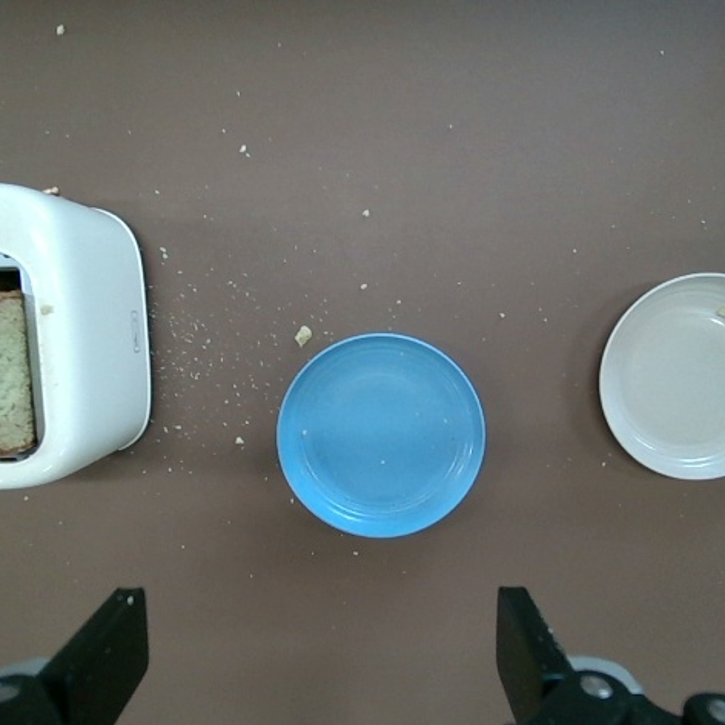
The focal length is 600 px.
How far does the arm still need to advance before the fingertips are even with the toaster at (96, 346)? Roughly is fine. -> roughly 0.30 metres
Should the hand be moved left or right to match up with the toaster at (96, 346)? -> left
